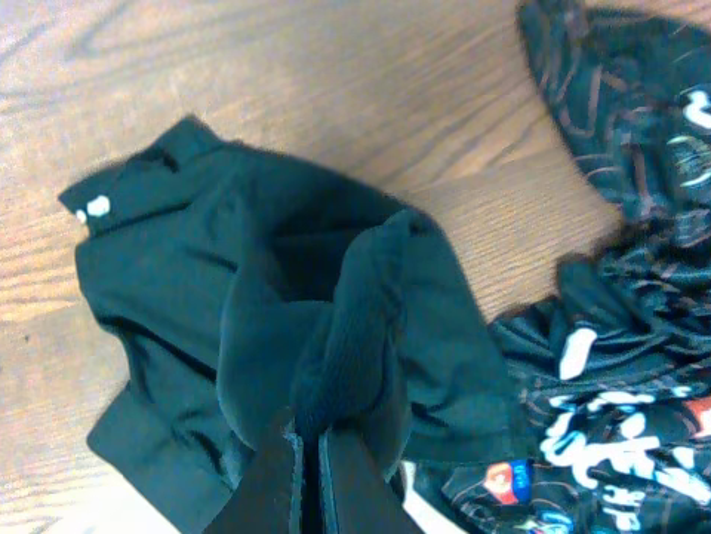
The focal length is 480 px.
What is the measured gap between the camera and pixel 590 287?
0.392 metres

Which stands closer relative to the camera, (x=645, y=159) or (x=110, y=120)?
(x=645, y=159)

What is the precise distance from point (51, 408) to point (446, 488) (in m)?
0.353

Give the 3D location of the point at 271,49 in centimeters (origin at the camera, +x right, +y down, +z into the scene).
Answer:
(-7.9, -20.3, 44.3)

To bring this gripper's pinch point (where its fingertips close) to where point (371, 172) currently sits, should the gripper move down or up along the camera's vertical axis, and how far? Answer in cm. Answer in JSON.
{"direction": "up", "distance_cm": 11.7}

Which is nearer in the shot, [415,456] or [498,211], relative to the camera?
[415,456]

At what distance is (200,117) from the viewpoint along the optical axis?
43.8 centimetres

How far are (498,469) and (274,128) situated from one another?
343 mm

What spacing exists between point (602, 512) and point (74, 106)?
0.576 meters

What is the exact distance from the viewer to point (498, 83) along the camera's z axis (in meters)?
0.429

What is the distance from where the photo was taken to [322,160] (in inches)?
16.86

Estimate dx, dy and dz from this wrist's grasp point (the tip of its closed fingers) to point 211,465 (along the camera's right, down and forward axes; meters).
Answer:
(-0.112, 0.132, 0.300)

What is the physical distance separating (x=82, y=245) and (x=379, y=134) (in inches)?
11.55

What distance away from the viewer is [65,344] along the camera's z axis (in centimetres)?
41.9

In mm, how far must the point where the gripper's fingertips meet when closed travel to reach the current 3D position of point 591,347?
336

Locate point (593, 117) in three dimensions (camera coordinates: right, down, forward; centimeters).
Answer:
(19.3, -12.2, 41.1)

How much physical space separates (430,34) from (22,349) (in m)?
0.474

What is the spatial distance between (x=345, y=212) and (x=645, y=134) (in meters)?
0.246

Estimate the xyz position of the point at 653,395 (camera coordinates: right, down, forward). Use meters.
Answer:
(0.219, 0.095, 0.376)

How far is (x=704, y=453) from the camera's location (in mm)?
386

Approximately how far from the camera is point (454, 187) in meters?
0.421

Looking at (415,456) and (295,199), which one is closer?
(415,456)

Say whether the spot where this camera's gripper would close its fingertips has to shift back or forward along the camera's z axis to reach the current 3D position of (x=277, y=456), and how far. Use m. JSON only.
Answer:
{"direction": "back", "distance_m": 0.025}

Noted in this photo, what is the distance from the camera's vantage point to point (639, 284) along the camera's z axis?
1.245 ft

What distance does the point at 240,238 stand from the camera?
1.360ft
